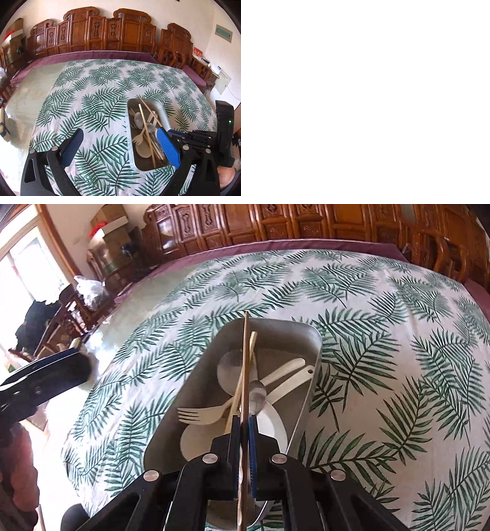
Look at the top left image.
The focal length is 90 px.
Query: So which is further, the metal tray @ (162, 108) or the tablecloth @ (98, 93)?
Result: tablecloth
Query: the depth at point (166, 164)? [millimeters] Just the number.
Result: 188
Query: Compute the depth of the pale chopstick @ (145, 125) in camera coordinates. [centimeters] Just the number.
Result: 24.8
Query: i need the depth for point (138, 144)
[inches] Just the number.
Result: 8.4
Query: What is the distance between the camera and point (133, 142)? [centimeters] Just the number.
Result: 21.6
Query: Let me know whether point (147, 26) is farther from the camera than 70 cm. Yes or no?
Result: Yes
